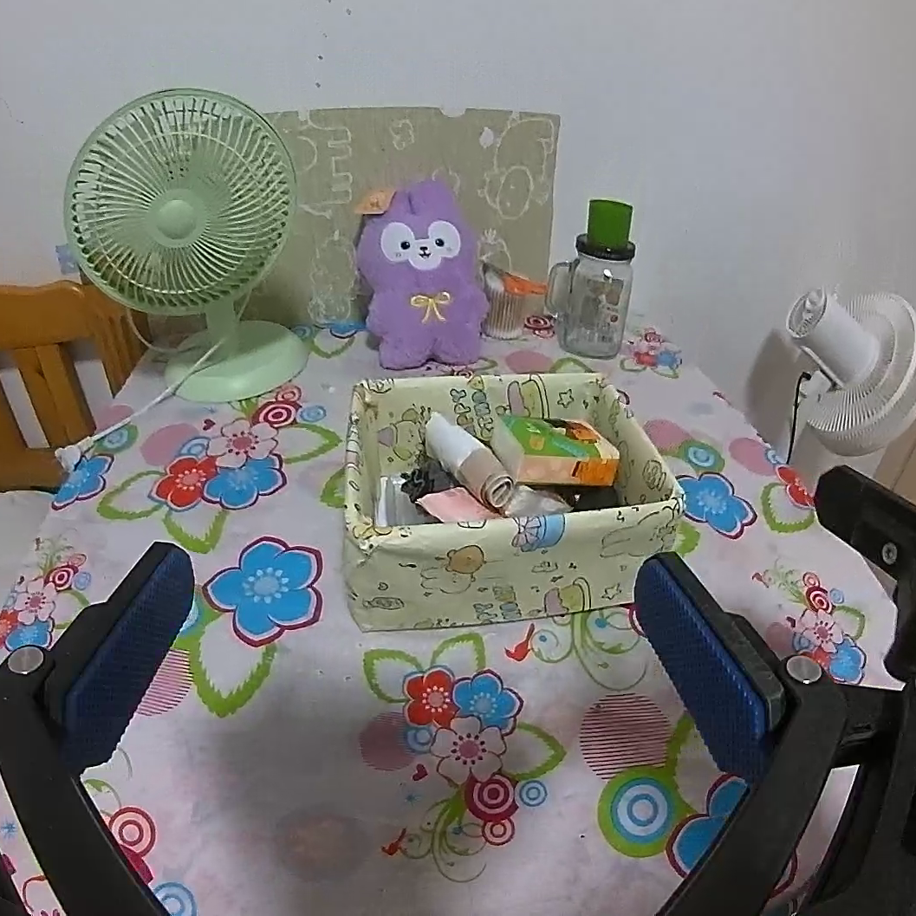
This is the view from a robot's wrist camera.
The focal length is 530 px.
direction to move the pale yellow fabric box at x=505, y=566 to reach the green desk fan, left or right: left
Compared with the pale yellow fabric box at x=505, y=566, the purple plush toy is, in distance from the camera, farther.
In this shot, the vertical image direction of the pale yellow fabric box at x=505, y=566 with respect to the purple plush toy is down.
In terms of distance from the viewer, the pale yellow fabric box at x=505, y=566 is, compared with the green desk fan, closer.
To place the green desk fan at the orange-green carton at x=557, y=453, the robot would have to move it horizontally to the right in the image.
